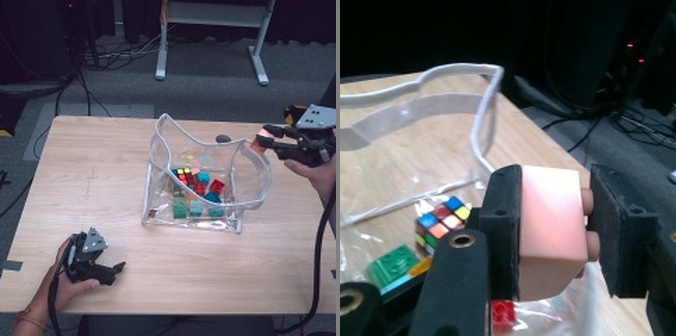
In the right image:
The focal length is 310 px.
Query: Tell me if the pink toy brick at column 552, row 228 is farther away than the small puzzle cube at column 442, row 223. Write 1 for yes and 0 for no.
Result: 0
Query: From where this photo was taken, how far away is point column 626, row 316, in mm?
Result: 357 mm
Query: How far is point column 456, row 26 from me, looking through this camera, in mm?
Result: 1406 mm
Query: Can you tell me which is farther away, point column 405, row 294 or point column 588, row 100?
Result: point column 588, row 100
